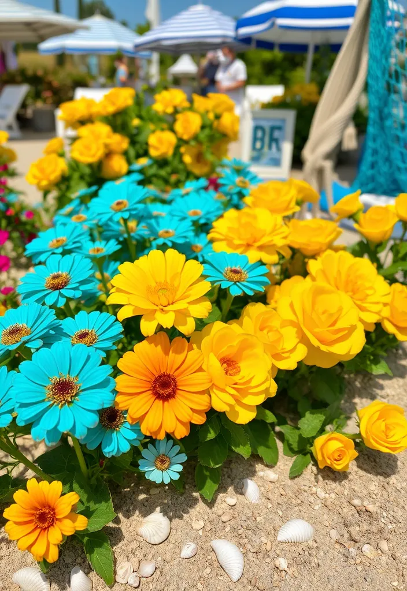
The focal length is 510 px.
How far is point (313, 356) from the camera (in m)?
0.516
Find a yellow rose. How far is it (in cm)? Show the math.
Pixel: (324, 323)
Edges: (297, 285), (351, 358)
Size in pixels = sqrt((351 - 297)**2 + (358 - 285)**2) = 91 px
Physical size ~ 8.8 cm
Distance from the camera = focal length * physical size / size in pixels = 510 * 8.8 / 91 = 49.3 cm
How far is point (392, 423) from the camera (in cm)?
52.2
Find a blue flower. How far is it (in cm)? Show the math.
Pixel: (62, 391)
Edges: (18, 424), (100, 359)
Size in pixels = sqrt((100 - 18)**2 + (424 - 359)**2) = 105 px
Physical size ~ 8.6 cm
Distance from the camera = focal length * physical size / size in pixels = 510 * 8.6 / 105 = 41.8 cm
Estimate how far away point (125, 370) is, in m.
0.451
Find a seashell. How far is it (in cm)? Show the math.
Pixel: (229, 558)
Edges: (218, 539), (239, 578)
Size in pixels = sqrt((239 - 218)**2 + (578 - 539)**2) = 44 px
Physical size ~ 4.1 cm
Distance from the camera = focal length * physical size / size in pixels = 510 * 4.1 / 44 = 47.5 cm
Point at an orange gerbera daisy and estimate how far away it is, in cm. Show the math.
Pixel: (163, 386)
Edges: (151, 337), (177, 438)
Size in pixels = sqrt((177 - 151)**2 + (438 - 337)**2) = 104 px
Physical size ~ 9.2 cm
Distance from the camera = focal length * physical size / size in pixels = 510 * 9.2 / 104 = 45.1 cm
